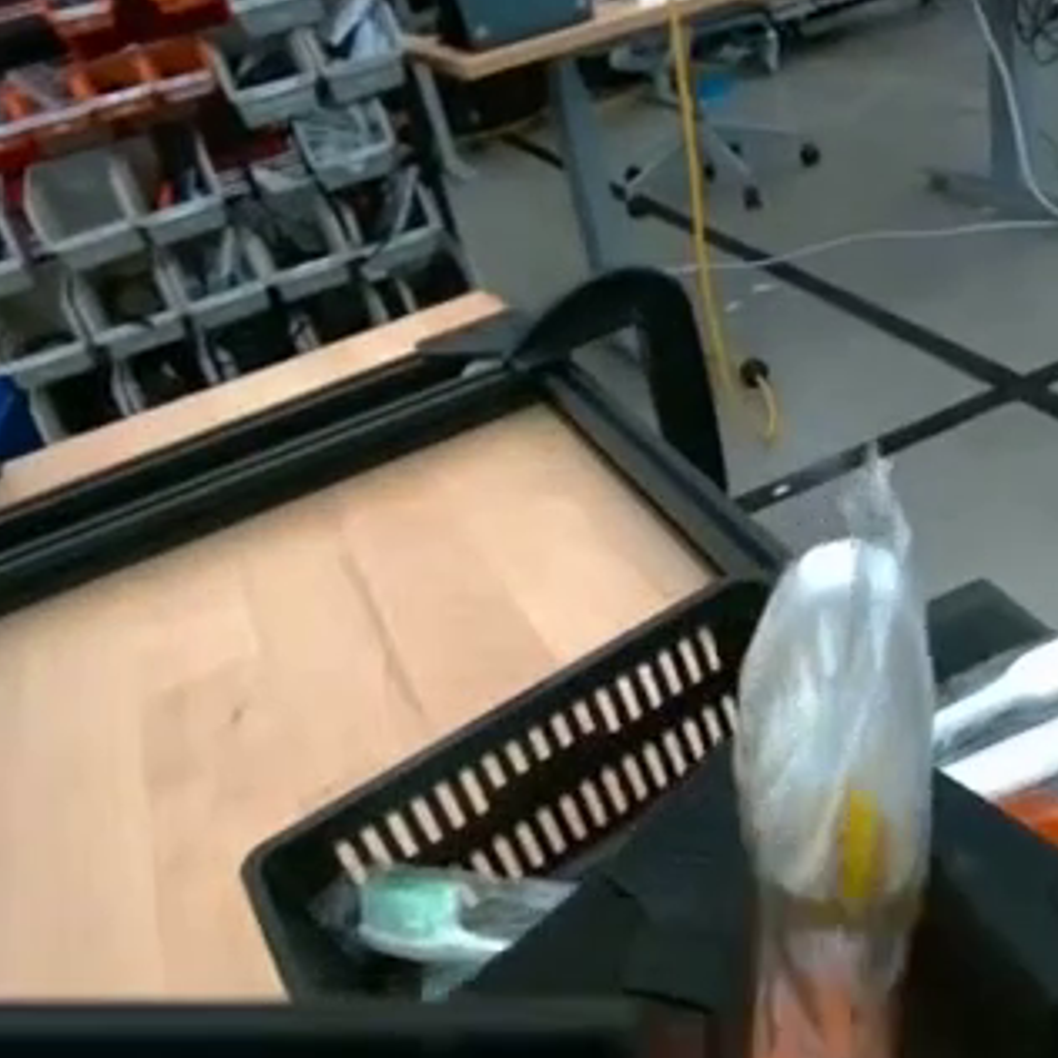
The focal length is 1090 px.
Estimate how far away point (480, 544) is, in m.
0.449
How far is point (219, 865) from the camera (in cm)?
33.0
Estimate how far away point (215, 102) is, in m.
1.822
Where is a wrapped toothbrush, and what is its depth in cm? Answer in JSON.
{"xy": [821, 744], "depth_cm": 8.2}
